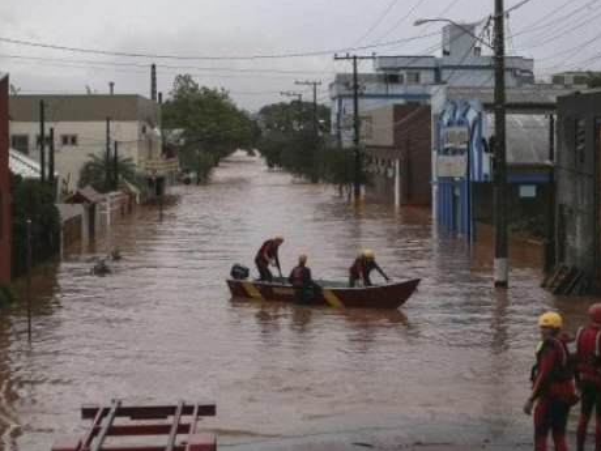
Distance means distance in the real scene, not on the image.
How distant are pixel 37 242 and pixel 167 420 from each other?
24154mm

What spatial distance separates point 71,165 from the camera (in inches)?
2781

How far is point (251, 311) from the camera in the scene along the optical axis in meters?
25.8

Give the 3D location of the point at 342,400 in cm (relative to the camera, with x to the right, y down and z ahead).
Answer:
(61, 250, 1615)

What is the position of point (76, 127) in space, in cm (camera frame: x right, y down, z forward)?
(-1414, -619, 7127)

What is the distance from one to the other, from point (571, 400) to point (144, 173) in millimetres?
62532

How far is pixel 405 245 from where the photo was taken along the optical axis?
43665 millimetres

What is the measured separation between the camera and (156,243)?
143 ft

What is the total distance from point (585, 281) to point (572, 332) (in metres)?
5.56

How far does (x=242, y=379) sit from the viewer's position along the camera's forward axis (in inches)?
705

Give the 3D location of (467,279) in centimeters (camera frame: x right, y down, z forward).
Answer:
(486, 156, 3275)

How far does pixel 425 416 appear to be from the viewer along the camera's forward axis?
15.0 meters

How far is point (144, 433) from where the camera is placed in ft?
35.4

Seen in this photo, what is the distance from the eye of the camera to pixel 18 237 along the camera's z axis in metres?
33.0

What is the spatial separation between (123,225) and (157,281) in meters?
21.5

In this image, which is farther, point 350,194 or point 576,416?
point 350,194

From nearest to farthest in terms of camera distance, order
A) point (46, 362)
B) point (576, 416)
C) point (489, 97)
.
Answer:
point (576, 416)
point (46, 362)
point (489, 97)

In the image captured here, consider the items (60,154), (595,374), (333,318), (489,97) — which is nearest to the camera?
(595,374)

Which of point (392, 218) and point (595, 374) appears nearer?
point (595, 374)

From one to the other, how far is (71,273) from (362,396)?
63.0 feet

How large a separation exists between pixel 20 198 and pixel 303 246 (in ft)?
39.5

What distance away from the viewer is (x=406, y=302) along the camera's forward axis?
27.4m

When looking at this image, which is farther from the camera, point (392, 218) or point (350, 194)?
point (350, 194)
